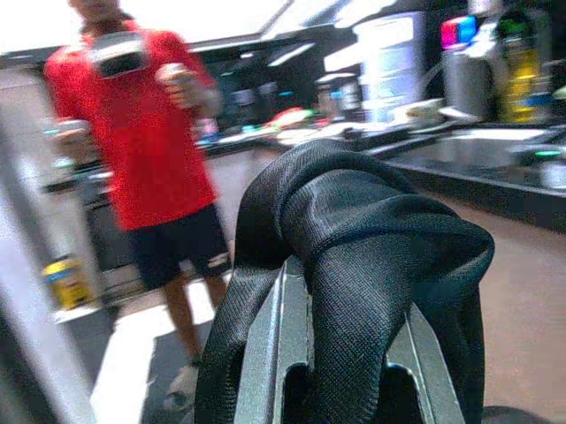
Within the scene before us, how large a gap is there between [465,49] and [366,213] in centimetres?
128.7

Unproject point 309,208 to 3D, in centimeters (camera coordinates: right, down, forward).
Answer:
(0.6, -0.1, 9.5)

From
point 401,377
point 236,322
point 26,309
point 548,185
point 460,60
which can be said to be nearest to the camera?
point 401,377

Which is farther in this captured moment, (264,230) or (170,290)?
(170,290)

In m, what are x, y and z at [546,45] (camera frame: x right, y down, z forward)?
(0.736, -0.474, 1.013)

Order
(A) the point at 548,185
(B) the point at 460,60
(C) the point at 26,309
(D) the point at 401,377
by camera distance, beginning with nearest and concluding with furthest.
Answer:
(D) the point at 401,377 → (A) the point at 548,185 → (C) the point at 26,309 → (B) the point at 460,60

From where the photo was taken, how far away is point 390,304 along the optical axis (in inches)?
2.76

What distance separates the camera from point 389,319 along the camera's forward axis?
6.8cm

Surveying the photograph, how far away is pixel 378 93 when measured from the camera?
1361 mm

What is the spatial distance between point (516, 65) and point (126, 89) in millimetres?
1126

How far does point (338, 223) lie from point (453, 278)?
3.6 cm

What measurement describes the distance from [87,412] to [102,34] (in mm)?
1054

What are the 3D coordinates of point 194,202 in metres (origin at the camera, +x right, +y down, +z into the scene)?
(-0.284, -0.027, 1.087)

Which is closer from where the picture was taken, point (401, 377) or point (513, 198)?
point (401, 377)

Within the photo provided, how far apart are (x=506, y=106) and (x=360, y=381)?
4.275 feet

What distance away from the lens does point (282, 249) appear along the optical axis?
105mm

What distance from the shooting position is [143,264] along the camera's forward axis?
43.12 inches

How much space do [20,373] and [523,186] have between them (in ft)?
3.504

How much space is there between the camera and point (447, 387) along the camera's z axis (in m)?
0.063

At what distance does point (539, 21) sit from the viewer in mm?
1005

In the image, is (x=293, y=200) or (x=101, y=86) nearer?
(x=293, y=200)

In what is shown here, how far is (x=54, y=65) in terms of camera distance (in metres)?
0.942

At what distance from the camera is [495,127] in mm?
1101
